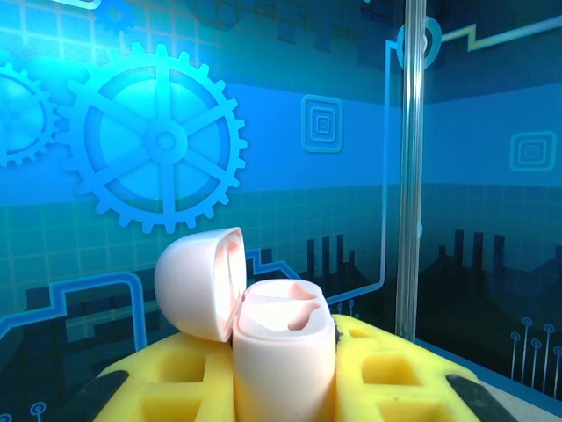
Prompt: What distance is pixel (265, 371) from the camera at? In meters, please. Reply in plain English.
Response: The estimated depth of pixel (265, 371) from the camera is 0.065 m.

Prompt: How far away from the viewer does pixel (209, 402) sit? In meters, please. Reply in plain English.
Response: The range from the camera to pixel (209, 402) is 0.059 m.

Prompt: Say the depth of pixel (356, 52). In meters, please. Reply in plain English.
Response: From the look of it, pixel (356, 52) is 0.753 m from the camera.

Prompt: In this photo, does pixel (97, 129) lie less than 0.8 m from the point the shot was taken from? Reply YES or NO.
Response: YES

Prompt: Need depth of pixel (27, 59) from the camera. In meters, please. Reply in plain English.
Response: The distance between the lens and pixel (27, 59) is 0.427 m.

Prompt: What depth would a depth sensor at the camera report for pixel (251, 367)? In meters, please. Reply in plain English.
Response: The camera is separated from pixel (251, 367) by 0.064 m.

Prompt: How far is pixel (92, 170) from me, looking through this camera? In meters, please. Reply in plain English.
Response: Measured from the camera, pixel (92, 170) is 0.481 m away.

